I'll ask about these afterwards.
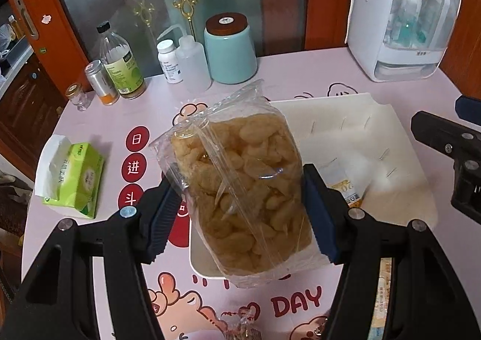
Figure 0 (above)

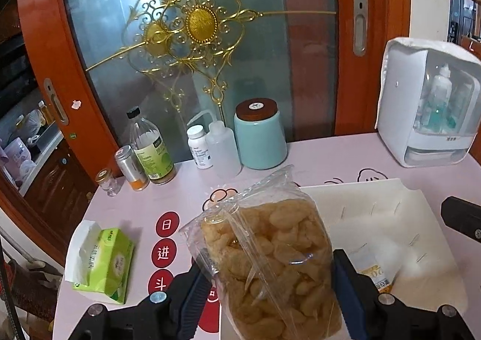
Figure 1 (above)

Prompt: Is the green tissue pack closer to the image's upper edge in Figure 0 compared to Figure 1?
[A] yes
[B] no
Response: A

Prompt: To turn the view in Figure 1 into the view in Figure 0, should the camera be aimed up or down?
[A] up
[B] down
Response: B

